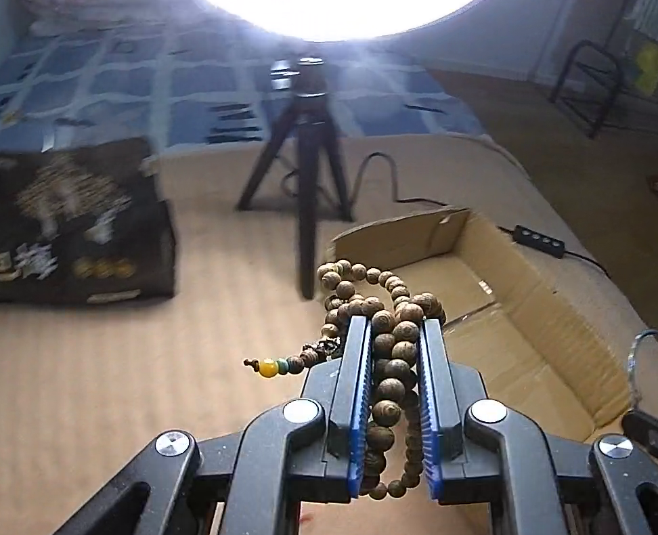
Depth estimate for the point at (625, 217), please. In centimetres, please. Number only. 114.9
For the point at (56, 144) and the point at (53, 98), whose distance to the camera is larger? point at (53, 98)
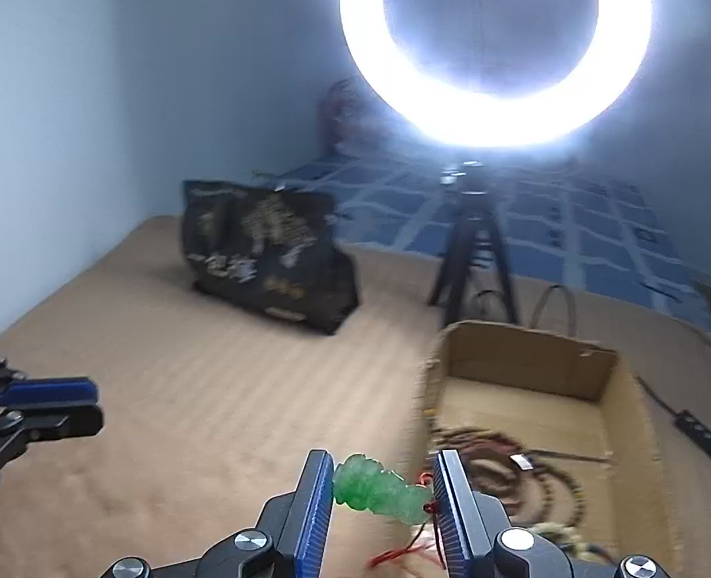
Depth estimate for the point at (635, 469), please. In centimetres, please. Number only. 23.5
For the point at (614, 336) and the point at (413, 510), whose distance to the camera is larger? point at (614, 336)
